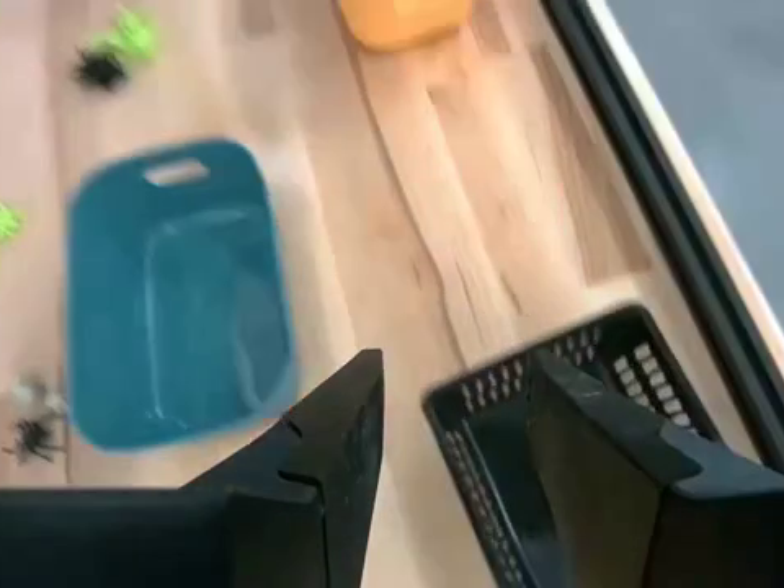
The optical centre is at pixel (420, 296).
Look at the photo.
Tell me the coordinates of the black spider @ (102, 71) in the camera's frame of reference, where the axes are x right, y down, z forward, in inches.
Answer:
[-8.9, -6.2, 14.9]
